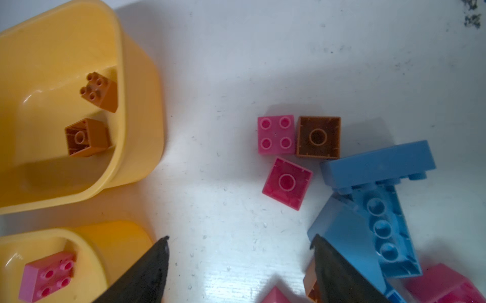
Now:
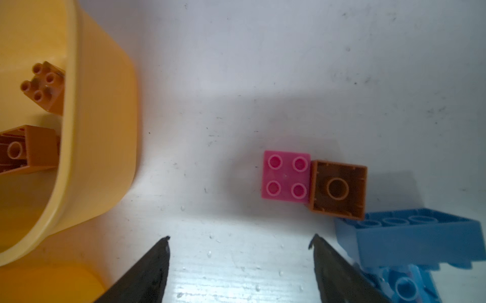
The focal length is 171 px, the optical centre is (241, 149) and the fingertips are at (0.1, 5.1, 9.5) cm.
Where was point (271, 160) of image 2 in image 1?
[263, 123]
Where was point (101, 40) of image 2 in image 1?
[135, 47]
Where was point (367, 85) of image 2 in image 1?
[342, 52]
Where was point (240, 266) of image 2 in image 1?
[250, 210]
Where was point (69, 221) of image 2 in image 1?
[120, 180]
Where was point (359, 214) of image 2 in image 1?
[336, 154]
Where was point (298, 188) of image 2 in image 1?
[285, 141]
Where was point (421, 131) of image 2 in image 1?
[390, 83]
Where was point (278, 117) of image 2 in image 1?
[270, 89]
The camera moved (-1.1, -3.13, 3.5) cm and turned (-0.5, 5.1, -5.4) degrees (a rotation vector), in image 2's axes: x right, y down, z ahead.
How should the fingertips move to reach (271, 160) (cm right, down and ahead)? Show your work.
In image 1: (263, 123)
Lens distortion: small, but non-square pixels can throw off triangulation
Depth by eye ≈ 11.9 cm
Right of the camera = (x − centre x) × depth / focal length = (271 − 241) × 11.9 / 171 = 2.1 cm
Down from the camera = (y − centre y) × depth / focal length = (160 − 149) × 11.9 / 171 = 0.8 cm
Offset = (right, down, depth) − fingertips = (2.1, 0.8, 11.9) − (0.1, 5.1, 9.5) = (2.0, -4.3, 2.4) cm
Between the fingers? no
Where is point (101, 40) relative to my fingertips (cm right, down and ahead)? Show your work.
In image 1: (135, 47)
Lens distortion: small
With the camera's turn undone = (135, 47) rotated by (0.5, -5.1, 5.4) degrees = (123, 28)
Parallax in x = 123 − 101 = 22 px
Pixels from centre = 123 − 241 = -118 px
Depth = (focal length × move right − pixels from centre × move ahead) / parallax = (171 × (-1.1) − (-118) × 3.5) / 22 = (-188.1 − (-413)) / 22 = 224.9 / 22 = 10.2 cm
Right of the camera ≈ -8.4 cm
Down from the camera ≈ -6.1 cm
Offset = (right, down, depth) − fingertips = (-8.4, -6.1, 10.2) − (0.1, 5.1, 9.5) = (-8.5, -11.2, 0.7) cm
Between the fingers? no
